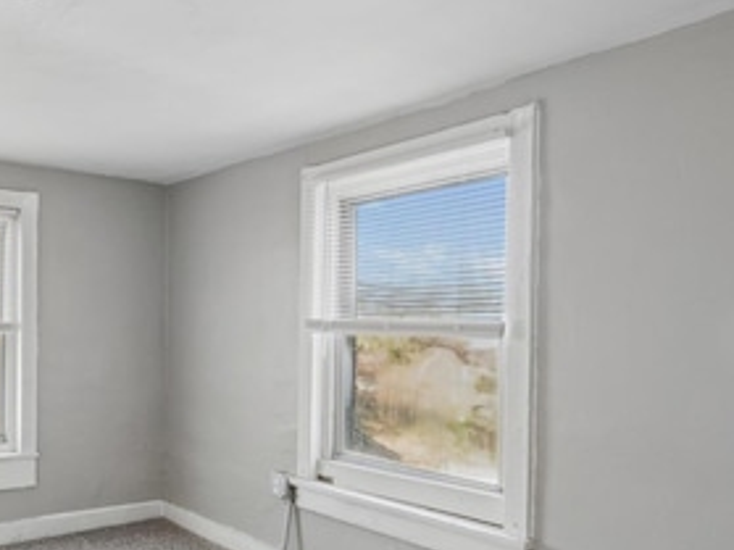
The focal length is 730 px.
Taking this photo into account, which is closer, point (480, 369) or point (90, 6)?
point (90, 6)

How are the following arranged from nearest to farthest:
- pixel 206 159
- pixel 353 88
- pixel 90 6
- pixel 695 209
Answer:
pixel 90 6
pixel 695 209
pixel 353 88
pixel 206 159

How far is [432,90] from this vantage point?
2923 millimetres

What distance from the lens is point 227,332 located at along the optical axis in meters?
3.85

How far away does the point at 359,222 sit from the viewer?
3.44 m

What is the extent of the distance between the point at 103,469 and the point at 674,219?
121 inches

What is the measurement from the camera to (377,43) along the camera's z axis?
245 cm

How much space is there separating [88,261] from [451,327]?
7.03 ft

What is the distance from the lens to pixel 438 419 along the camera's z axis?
3080 mm

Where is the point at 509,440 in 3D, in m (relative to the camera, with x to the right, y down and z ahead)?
(0.47, 0.58, 2.71)

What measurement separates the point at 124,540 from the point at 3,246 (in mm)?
1738

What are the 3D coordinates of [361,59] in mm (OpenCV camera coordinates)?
(-44, -708, 2571)

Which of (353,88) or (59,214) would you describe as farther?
(59,214)

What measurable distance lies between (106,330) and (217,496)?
1.13 meters

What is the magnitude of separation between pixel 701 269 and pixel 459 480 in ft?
3.78

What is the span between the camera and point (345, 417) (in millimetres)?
3450

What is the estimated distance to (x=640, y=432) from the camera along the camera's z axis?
2452 millimetres

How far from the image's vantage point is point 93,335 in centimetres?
394

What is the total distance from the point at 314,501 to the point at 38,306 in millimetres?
1792

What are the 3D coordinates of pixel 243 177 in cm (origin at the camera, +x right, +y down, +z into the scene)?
(-67, -51, 386)

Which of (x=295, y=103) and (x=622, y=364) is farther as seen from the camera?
(x=295, y=103)

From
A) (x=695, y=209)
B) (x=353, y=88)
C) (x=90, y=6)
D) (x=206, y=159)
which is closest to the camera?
(x=90, y=6)

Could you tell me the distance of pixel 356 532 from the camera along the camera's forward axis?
317 centimetres
